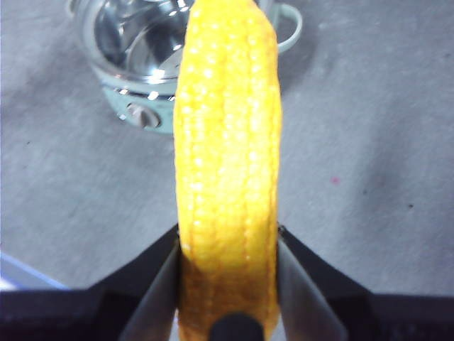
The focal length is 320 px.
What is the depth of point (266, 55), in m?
0.097
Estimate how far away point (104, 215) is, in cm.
42.1
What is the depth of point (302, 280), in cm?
9.2
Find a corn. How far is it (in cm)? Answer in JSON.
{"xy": [227, 157], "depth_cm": 9.6}
